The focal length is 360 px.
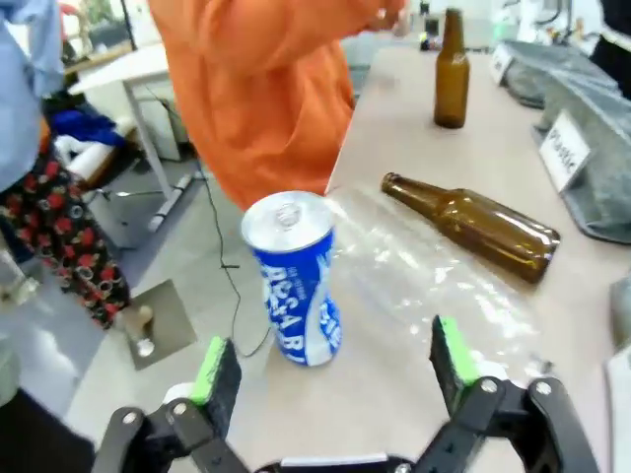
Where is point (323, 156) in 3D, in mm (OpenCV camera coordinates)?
(14, -145, 593)

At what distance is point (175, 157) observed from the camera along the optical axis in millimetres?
2368

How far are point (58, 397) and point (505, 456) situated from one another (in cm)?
159.0

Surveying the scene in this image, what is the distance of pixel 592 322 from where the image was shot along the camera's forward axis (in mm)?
253

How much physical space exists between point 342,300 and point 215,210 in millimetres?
1684

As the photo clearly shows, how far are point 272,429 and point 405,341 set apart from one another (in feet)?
0.406

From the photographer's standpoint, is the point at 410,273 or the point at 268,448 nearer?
the point at 268,448

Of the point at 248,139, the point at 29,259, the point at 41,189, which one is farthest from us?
the point at 29,259

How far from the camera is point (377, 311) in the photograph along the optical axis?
29.8 cm

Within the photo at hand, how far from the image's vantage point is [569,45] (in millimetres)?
1462

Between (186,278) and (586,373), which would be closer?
(586,373)

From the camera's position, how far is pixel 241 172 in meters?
0.578

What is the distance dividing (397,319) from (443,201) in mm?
124

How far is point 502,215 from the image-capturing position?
0.293m

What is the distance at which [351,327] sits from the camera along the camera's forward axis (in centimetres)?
28.9

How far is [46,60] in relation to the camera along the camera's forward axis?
24.08 inches

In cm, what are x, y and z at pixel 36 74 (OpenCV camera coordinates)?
(-69.3, -41.7, 62.0)

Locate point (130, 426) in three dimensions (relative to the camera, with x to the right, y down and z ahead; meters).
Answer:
(-0.052, 0.052, 0.082)

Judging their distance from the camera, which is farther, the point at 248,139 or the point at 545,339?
the point at 248,139

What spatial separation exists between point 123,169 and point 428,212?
173.6 centimetres

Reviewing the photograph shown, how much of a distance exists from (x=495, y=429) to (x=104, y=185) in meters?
1.825

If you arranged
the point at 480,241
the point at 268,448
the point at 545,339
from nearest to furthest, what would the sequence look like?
1. the point at 268,448
2. the point at 545,339
3. the point at 480,241

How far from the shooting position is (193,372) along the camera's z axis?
1192mm
